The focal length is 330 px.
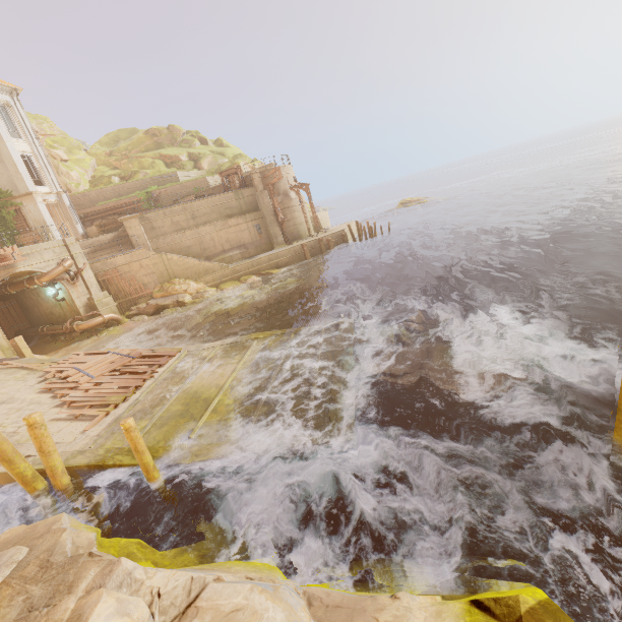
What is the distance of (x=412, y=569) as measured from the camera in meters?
5.15

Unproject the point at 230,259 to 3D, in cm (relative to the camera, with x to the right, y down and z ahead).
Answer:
(-721, -460, 2896)

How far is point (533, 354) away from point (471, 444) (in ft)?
11.6

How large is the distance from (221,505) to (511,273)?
1542 cm

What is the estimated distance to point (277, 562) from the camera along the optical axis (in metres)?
5.39

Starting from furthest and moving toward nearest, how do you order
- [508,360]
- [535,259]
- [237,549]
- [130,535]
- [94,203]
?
[94,203], [535,259], [508,360], [130,535], [237,549]

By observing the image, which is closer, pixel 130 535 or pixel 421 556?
pixel 421 556

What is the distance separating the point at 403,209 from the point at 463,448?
160 ft

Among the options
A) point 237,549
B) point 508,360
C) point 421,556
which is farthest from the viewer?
point 508,360

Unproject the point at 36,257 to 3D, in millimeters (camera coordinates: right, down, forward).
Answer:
(-16659, -3247, 19659)

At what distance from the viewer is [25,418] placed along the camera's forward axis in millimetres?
7242

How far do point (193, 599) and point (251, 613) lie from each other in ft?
2.46

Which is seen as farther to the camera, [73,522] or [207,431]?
[207,431]

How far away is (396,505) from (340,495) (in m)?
1.15

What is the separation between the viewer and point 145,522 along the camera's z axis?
747 cm

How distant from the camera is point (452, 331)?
1085 cm

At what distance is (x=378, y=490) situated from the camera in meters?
6.62

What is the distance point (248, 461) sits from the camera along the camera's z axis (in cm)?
744

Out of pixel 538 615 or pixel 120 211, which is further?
pixel 120 211

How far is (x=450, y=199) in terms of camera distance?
49750mm

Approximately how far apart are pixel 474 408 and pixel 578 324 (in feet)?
18.8

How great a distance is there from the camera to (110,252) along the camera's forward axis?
990 inches

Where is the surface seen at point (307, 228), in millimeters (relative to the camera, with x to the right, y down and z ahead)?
(-352, -8077, 31521)
